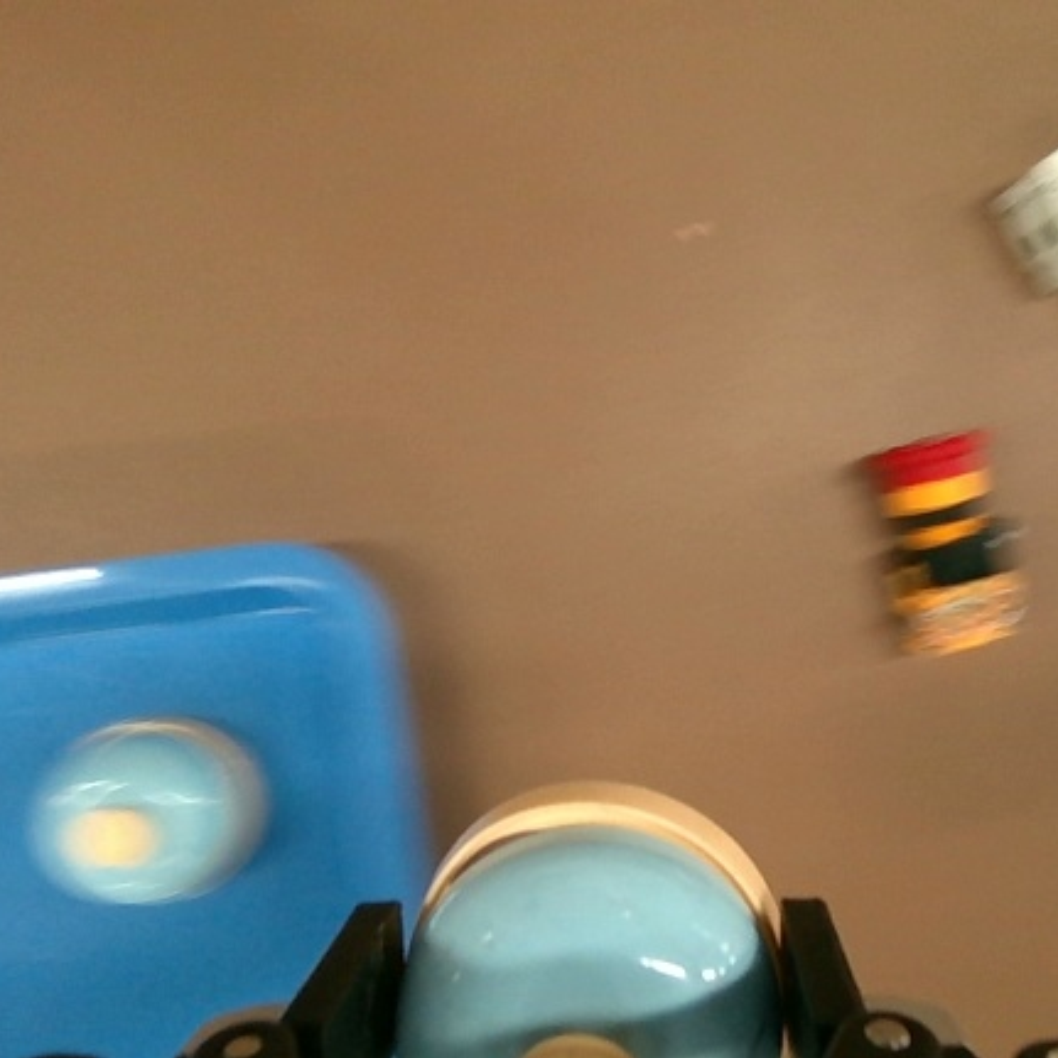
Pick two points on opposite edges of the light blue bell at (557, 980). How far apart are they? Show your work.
Physical size ≈ 5.4 cm
Endpoints: (406, 980), (779, 980)
Size in the image = 779 − 406 = 373 px
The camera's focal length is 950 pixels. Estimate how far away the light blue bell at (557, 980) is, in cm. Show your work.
Distance from the camera = focal length × physical size / size in the image = 950 × 5.4 / 373 = 13.8 cm
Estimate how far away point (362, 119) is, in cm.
34.1
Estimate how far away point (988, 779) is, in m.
0.38
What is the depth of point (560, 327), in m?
0.35
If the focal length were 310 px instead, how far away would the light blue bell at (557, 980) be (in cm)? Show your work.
Distance from the camera = focal length × physical size / size in the image = 310 × 5.4 / 373 = 4.5 cm
